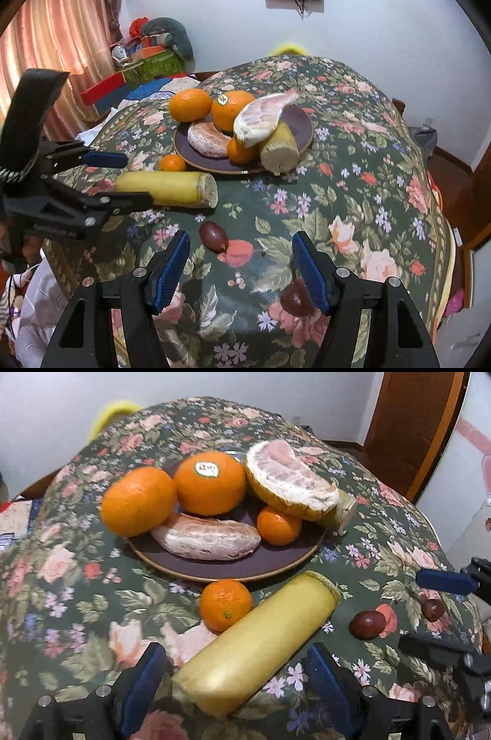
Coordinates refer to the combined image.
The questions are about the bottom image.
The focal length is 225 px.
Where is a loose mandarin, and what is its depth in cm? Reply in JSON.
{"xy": [225, 603], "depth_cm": 13.1}
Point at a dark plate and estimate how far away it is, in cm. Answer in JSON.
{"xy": [237, 570], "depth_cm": 16.5}
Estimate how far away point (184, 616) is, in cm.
14.9
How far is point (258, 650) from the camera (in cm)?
11.0
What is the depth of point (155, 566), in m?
0.155
